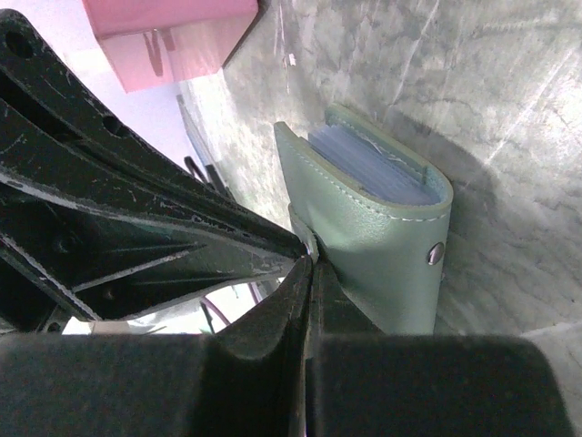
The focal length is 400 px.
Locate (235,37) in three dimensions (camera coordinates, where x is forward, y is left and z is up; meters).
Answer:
(0.221, 0.030, 0.100)

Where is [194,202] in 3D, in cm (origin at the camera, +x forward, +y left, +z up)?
(14.1, 3.3, 0.6)

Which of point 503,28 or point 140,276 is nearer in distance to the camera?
point 503,28

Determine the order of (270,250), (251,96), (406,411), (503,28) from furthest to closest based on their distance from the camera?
(251,96) → (270,250) → (503,28) → (406,411)

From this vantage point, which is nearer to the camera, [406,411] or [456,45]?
[406,411]

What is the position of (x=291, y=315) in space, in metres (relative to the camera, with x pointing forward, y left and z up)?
(0.090, 0.000, -0.022)

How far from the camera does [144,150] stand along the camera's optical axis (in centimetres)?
14.2

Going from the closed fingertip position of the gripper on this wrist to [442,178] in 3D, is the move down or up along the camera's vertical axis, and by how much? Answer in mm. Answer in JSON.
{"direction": "up", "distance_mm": 28}

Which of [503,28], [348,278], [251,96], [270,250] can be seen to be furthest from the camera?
[251,96]

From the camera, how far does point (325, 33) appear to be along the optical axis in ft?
0.46

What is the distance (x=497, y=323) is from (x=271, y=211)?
0.24 metres

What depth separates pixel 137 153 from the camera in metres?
0.14

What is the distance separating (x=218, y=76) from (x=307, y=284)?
0.886 ft

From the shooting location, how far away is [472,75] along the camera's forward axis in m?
0.08

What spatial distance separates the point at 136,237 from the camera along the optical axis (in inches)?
5.77

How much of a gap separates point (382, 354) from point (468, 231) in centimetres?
8.1

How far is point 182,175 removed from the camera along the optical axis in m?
0.14

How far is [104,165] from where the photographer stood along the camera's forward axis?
0.431ft

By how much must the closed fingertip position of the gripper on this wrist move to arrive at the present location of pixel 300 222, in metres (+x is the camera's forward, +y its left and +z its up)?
(0.002, 0.005, 0.016)

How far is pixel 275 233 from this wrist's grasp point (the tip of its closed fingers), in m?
0.02

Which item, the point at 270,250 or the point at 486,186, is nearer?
the point at 486,186

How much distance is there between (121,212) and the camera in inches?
4.96

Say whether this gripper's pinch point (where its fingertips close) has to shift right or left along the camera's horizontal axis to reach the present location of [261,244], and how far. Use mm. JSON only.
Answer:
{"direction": "left", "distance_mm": 20}

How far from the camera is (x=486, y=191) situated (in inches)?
3.58

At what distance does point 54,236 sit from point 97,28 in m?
0.08

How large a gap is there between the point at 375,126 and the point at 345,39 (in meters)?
0.03

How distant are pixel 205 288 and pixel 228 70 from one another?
7.62 inches
